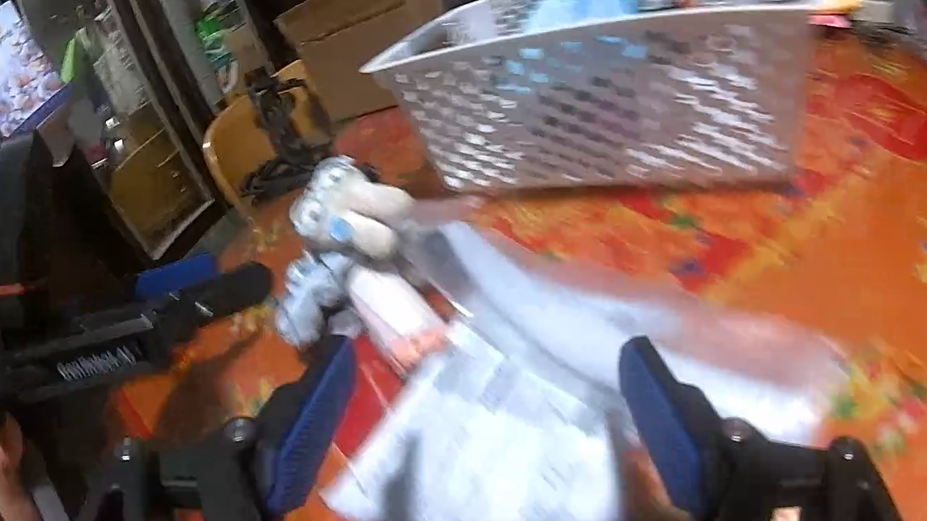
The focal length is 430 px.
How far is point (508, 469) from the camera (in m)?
0.149
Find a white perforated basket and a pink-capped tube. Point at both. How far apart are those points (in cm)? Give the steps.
White perforated basket: at (605, 97), depth ≈ 23.1 cm
Pink-capped tube: at (402, 320), depth ≈ 21.4 cm
Difference across the image ≈ 16.5 cm
Depth difference = 23.1 - 21.4 = 1.7 cm
Total distance = √(difference across the image² + depth difference²) = √(16.5² + 1.7²) = 16.6 cm
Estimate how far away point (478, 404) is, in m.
0.177
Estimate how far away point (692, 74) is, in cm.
20.3
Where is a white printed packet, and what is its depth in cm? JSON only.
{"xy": [493, 459], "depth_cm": 15.4}
